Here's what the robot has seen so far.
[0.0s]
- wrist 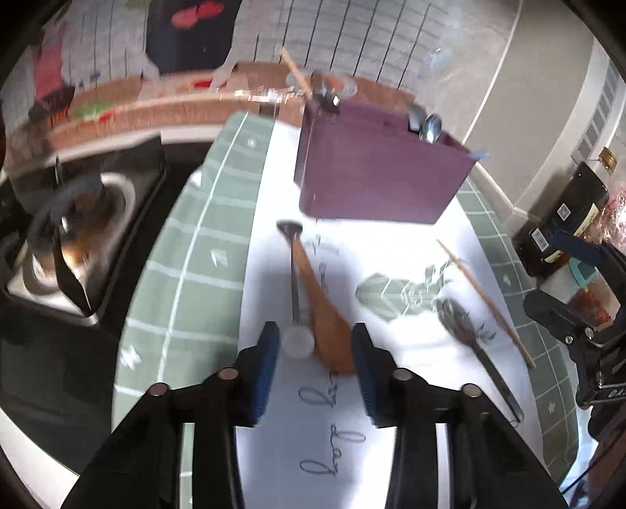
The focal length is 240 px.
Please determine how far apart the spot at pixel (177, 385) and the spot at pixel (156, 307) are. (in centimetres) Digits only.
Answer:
5.7
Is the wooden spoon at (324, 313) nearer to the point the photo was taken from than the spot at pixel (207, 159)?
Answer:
Yes
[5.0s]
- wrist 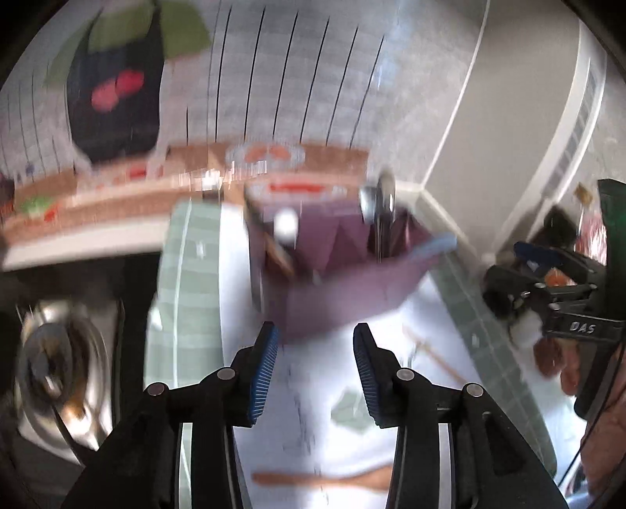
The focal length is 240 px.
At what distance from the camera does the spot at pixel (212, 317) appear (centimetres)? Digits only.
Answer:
23.8
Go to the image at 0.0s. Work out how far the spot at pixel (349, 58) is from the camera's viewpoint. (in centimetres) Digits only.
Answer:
27.4
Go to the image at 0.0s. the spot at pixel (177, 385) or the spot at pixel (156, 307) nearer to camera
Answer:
spot at pixel (177, 385)
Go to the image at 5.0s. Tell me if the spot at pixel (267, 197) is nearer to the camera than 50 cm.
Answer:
Yes
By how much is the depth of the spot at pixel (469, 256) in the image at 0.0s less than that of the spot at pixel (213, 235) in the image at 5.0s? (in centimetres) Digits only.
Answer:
4.4
